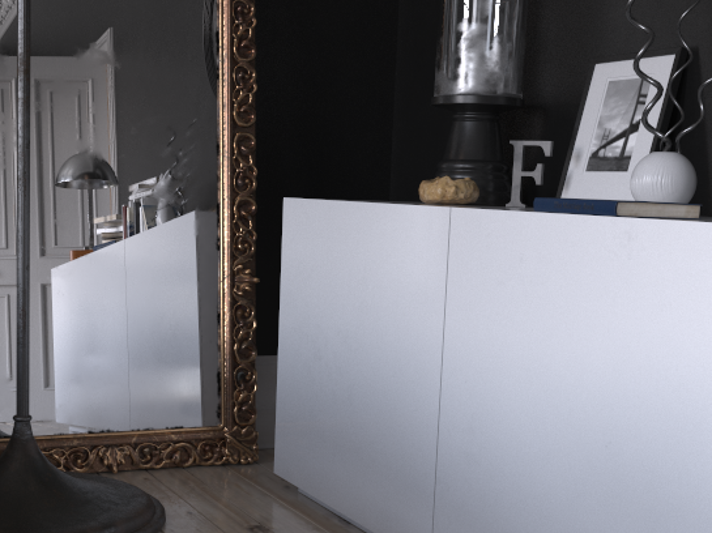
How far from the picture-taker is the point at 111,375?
142 inches

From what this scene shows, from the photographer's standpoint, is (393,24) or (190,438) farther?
(393,24)

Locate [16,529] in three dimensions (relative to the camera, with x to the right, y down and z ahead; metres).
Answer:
(-0.83, 0.64, 2.75)

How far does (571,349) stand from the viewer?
2.24m

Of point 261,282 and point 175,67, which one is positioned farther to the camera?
point 261,282

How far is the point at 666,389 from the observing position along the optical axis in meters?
2.01

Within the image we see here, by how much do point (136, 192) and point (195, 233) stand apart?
9.1 inches

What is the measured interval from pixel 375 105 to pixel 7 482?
194cm

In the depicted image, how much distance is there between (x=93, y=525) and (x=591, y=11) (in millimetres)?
1903

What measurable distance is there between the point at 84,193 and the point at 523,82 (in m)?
1.37

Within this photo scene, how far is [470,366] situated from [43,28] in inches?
71.0

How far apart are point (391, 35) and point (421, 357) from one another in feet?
5.79

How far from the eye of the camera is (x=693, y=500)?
1951 mm

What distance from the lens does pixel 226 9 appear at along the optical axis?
12.4ft

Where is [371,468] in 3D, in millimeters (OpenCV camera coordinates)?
(40, 518, 2949)

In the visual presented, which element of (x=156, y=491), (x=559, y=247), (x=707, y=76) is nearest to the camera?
(x=559, y=247)

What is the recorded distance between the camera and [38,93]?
3509 mm

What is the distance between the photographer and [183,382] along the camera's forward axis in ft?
12.2

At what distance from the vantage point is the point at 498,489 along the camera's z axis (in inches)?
96.5

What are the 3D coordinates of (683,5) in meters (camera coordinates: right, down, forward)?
(0.80, -0.63, 2.94)

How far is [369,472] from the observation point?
2.96 metres

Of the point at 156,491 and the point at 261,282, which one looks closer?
the point at 156,491

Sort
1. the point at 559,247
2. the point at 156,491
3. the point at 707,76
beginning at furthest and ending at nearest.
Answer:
the point at 156,491 > the point at 707,76 > the point at 559,247
